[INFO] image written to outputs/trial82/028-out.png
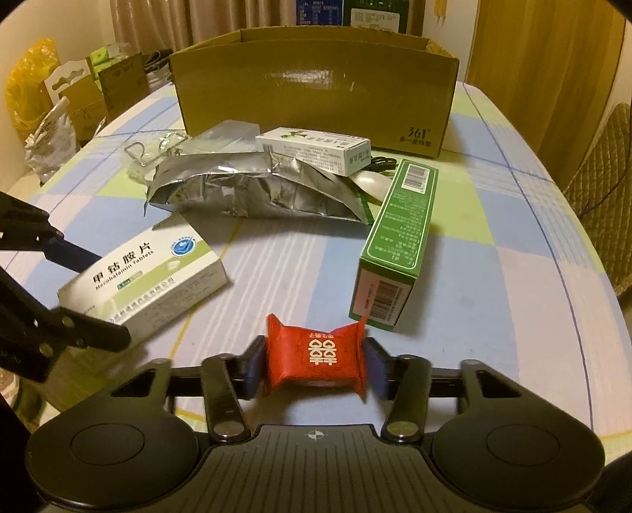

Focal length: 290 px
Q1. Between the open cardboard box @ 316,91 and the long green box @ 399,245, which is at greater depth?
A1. The open cardboard box.

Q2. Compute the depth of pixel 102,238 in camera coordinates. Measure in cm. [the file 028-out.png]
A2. 23.2 cm.

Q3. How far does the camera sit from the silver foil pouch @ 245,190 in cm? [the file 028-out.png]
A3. 20.6 cm.

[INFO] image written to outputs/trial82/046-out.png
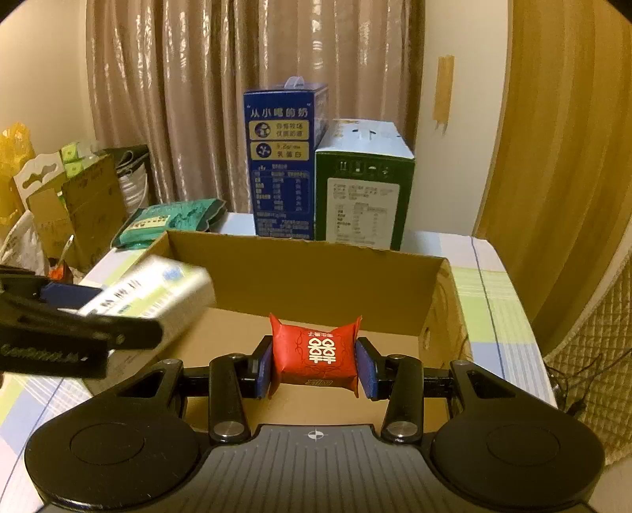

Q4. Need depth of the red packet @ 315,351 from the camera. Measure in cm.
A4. 12.5 cm.

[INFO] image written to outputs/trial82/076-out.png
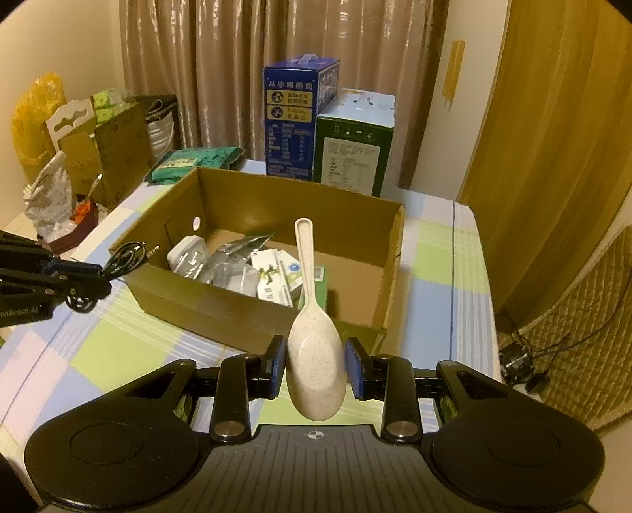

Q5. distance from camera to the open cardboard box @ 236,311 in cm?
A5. 28.8 cm.

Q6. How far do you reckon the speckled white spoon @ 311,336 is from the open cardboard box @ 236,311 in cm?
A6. 17.0 cm.

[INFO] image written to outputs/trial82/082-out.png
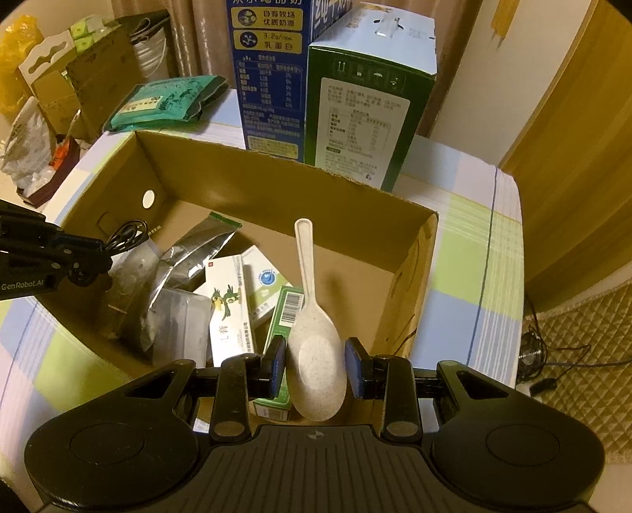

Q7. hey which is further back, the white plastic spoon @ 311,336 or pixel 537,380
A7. Pixel 537,380.

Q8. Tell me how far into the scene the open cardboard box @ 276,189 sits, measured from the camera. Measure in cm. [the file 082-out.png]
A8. 28.1 cm.

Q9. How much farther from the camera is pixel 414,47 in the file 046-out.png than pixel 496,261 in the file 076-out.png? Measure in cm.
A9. 20.9 cm.

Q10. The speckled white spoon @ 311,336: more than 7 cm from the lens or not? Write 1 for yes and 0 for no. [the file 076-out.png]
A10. 1

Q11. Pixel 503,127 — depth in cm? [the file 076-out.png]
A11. 47.9 cm.

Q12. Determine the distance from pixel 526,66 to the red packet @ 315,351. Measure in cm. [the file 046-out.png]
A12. 59.5 cm.

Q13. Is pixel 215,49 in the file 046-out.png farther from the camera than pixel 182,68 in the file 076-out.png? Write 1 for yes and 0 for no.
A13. 0

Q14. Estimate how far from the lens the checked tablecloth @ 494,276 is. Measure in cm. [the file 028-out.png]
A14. 20.4 cm.

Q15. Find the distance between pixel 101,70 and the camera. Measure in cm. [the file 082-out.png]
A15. 70.0 cm.

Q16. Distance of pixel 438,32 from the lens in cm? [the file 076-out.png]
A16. 89.0 cm.

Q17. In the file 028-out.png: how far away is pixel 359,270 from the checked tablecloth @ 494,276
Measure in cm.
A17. 13.4 cm.

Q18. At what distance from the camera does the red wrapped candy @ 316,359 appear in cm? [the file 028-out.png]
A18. 13.5 cm.

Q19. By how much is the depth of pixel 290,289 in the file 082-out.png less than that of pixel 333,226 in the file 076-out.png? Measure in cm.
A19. 16.8 cm.

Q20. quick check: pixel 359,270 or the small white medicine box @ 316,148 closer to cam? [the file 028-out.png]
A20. Pixel 359,270.

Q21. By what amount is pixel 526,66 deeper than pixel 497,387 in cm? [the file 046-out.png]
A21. 26.0 cm.

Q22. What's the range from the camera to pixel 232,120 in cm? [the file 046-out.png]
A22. 119.8 cm.

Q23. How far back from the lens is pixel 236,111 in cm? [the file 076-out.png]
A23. 136.2 cm.

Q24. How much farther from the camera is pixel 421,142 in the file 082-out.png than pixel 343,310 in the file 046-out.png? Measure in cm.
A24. 9.3 cm.

